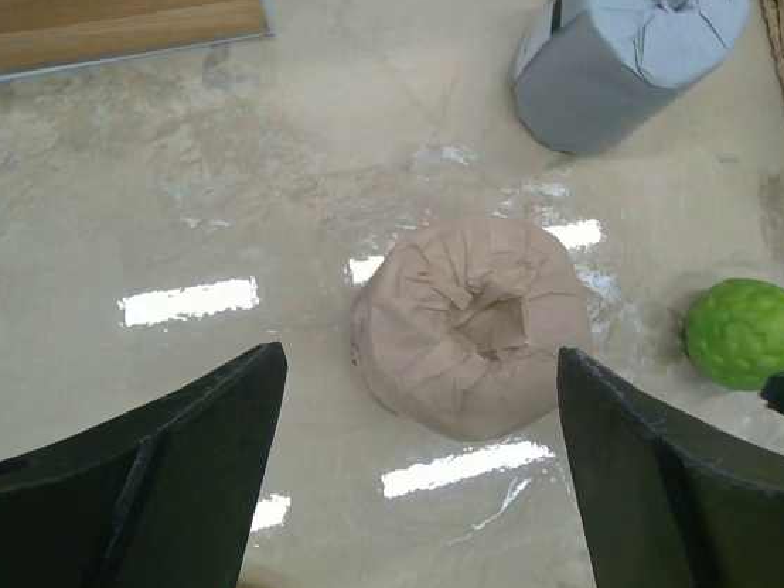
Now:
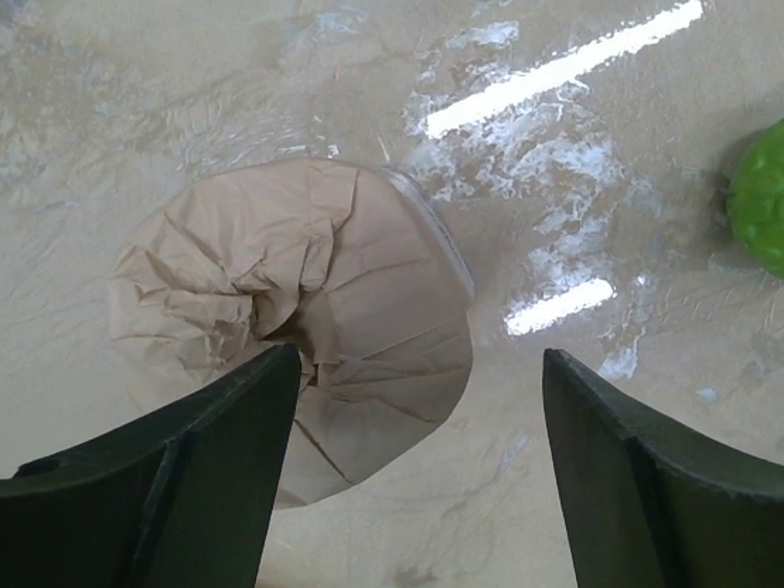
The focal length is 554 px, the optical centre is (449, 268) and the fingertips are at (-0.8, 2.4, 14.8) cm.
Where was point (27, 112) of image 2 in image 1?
[213, 151]
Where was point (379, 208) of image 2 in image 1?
[562, 258]
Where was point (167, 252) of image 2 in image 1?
[431, 252]
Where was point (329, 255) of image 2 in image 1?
[533, 277]
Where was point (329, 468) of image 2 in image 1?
[504, 416]
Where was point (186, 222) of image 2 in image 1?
[447, 238]
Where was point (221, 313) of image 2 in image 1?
[457, 298]
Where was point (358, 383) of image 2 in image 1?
[532, 360]
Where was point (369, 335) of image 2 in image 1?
[545, 331]
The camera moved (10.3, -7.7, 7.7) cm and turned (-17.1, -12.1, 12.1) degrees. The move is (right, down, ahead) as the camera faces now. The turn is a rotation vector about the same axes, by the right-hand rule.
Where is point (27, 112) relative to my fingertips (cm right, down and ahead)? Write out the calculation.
In image 1: (213, 151)
Lens distortion: small
Without the rotation = (213, 151) rotated by (17.1, 12.1, -12.1) degrees = (289, 22)
Shift in x = 289 - 27 = 262 px
Pixels from centre = 289 - 449 = -160 px
Depth = (focal length · move right - pixels from centre · move ahead) / shift = (554 · 10.3 - (-160) · 7.7) / 262 = (5706.2 - (-1232)) / 262 = 6938.2 / 262 = 26.5 cm
Right of the camera ≈ -20.5 cm
Down from the camera ≈ -7.6 cm
Offset = (right, down, depth) - fingertips = (-20.5, -7.6, 26.5) - (-0.8, 2.4, 14.8) = (-19.7, -10.0, 11.7) cm
Would closing now pinch that exact spot? no
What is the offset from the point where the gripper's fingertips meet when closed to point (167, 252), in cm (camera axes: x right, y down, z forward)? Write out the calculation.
In image 1: (431, 252)
Lens distortion: small
Without the rotation = (431, 252) rotated by (17.1, 12.1, -12.1) degrees = (530, 71)
Shift in x = 530 - 167 = 363 px
Pixels from centre = 530 - 449 = 81 px
Depth = (focal length · move right - pixels from centre · move ahead) / shift = (554 · 10.3 - 81 · 7.7) / 363 = (5706.2 - 623.7) / 363 = 5082.5 / 363 = 14.0 cm
Right of the camera = (x - centre x) · depth / focal length = (167 - 449) · 14.0 / 554 = -7.1 cm
Down from the camera = (y - centre y) · depth / focal length = (252 - 268) · 14.0 / 554 = -0.4 cm
Offset = (right, down, depth) - fingertips = (-7.1, -0.4, 14.0) - (-0.8, 2.4, 14.8) = (-6.3, -2.8, -0.8) cm
Would closing now pinch that exact spot? no
